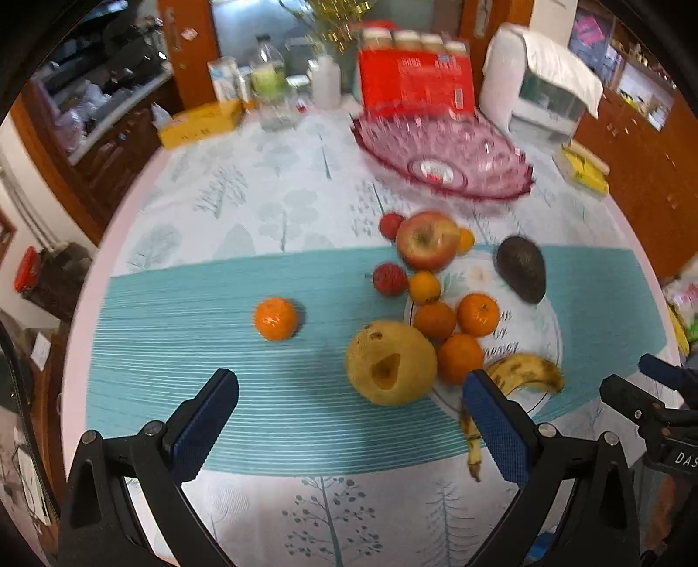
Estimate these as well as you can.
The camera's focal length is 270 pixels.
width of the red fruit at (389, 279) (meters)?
0.032 m.
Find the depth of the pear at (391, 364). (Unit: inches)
7.3 in.
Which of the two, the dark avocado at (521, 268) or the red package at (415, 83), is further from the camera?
The red package.
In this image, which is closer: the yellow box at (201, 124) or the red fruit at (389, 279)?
The red fruit.
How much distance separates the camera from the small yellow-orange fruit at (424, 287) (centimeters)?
24.5 cm.
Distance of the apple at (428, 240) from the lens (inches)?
9.5 in.
